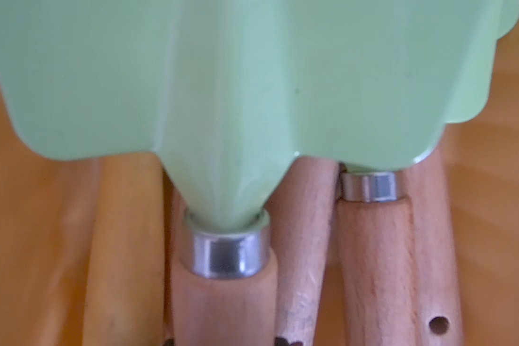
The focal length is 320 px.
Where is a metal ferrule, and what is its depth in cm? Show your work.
Location: (380, 185)
Endpoints: (340, 187), (402, 187)
Size in the image = 402 − 340 = 62 px
Real size ≈ 1.8 cm
Depth = focal length × real size / size in the image = 320 × 1.8 / 62 = 9.3 cm
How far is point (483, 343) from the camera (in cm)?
10.9
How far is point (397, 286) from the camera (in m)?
0.099
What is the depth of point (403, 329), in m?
0.100
